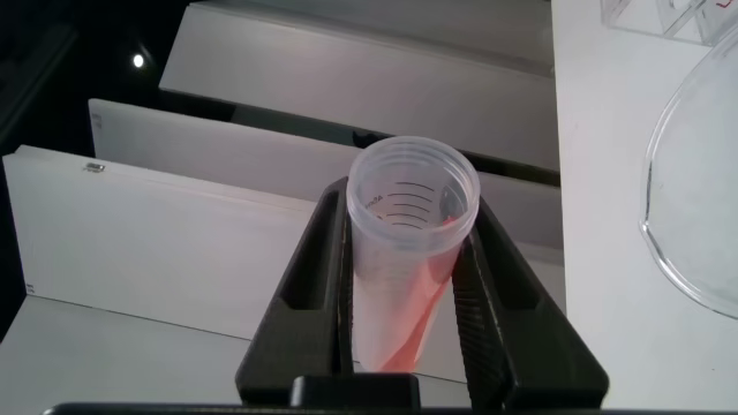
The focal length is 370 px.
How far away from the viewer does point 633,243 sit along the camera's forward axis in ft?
0.852

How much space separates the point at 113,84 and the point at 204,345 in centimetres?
253.7

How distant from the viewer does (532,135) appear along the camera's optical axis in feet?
5.090

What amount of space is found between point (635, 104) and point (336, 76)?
4.544 ft

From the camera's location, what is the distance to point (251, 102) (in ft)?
5.054

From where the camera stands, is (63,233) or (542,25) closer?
(63,233)

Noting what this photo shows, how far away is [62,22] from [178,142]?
6.962 ft

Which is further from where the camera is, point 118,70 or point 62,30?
point 118,70

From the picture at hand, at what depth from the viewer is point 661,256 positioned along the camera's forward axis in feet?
0.370

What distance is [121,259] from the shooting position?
39.85 inches

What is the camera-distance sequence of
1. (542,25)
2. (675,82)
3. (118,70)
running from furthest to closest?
(118,70) > (542,25) > (675,82)

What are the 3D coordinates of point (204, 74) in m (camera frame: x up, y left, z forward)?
(0.551, 0.658, 1.548)

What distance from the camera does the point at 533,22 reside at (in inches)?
78.24

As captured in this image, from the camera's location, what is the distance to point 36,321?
105.4 centimetres

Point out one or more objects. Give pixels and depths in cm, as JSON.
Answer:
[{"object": "tube", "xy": [404, 265], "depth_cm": 9.6}]

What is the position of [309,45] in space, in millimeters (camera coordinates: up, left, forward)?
(671, 221, 1552)

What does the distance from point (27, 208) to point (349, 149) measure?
88.6cm

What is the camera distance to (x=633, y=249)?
0.258 meters
